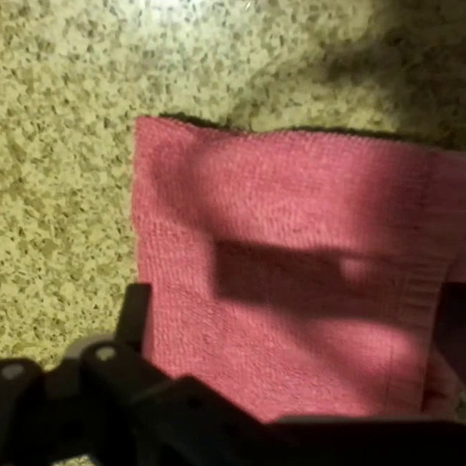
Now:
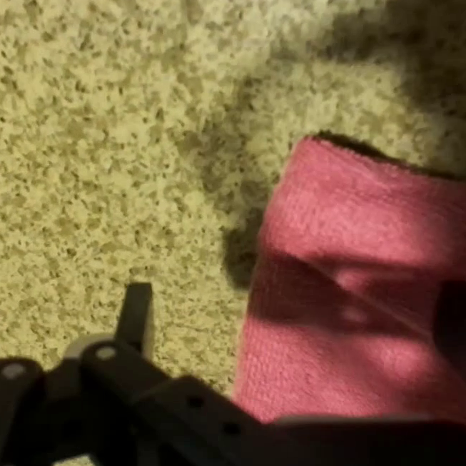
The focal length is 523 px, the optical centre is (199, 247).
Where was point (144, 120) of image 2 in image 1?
[12, 239]
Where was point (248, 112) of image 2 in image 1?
[82, 214]
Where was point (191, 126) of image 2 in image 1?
[46, 235]
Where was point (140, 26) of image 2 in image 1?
out of view
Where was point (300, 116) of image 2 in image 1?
[118, 207]
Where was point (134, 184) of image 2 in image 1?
[21, 290]
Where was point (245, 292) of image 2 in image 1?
hidden
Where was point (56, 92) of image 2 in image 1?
out of view
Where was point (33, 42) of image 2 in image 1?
out of view
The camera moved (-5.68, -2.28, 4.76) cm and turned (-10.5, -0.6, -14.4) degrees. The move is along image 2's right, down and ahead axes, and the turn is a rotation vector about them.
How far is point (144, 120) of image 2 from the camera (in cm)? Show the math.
Match in image 1: (12, 239)
Lens distortion: small
Corrected for the turn = (12, 239) rotated by (10.5, 0.6, 14.4) degrees = (33, 96)
Disparity in x = 33 - 144 = -111 px
Pixels from centre = 33 - 199 = -166 px
Depth = (focal length * move right - pixels from centre * move ahead) / disparity = (523 * (-5.68) - (-166) * 4.76) / (-111) = (-2970.64 - (-790.16)) / (-111) = -2180.48 / (-111) = 19.6 cm
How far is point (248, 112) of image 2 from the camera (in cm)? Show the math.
Match in image 1: (82, 214)
Lens distortion: small
Corrected for the turn = (82, 214) rotated by (10.5, 0.6, 14.4) degrees = (108, 88)
Disparity in x = 108 - 248 = -140 px
Pixels from centre = 108 - 199 = -91 px
Depth = (focal length * move right - pixels from centre * move ahead) / disparity = (523 * (-5.68) - (-91) * 4.76) / (-140) = (-2970.64 - (-433.16)) / (-140) = -2537.48 / (-140) = 18.1 cm
